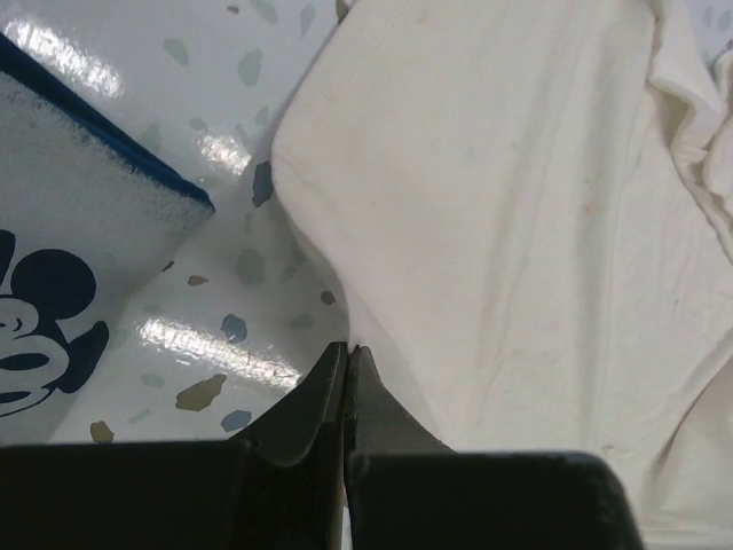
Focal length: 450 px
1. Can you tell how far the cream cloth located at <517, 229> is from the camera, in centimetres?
30.3 centimetres.
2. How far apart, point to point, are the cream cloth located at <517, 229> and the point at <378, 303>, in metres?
0.113 metres.
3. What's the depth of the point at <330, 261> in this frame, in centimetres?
24.1 centimetres.
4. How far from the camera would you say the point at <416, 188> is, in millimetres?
256 millimetres.
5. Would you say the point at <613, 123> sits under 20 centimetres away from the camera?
No.
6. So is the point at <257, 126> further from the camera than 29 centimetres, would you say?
No.
